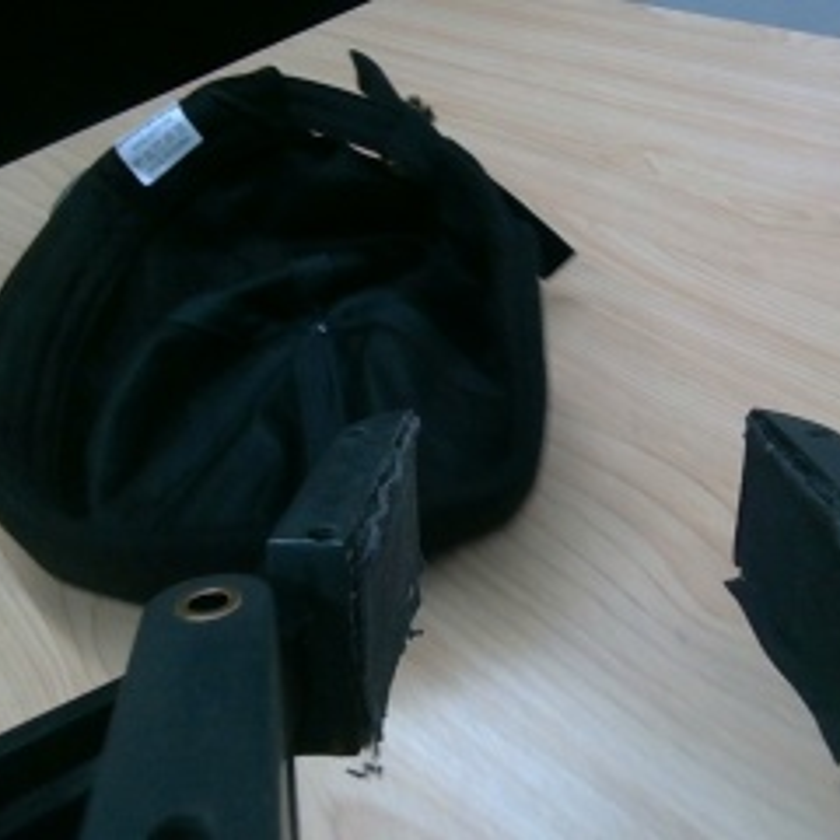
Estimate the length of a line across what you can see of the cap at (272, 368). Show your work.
Physical size ≈ 17.4 cm
Edges: (63, 578), (479, 162)
Size in pixels = √((479 - 63)² + (578 - 162)²) = 588 px
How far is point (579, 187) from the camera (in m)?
0.350
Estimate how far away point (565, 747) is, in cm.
17.7
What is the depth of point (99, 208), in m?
0.278
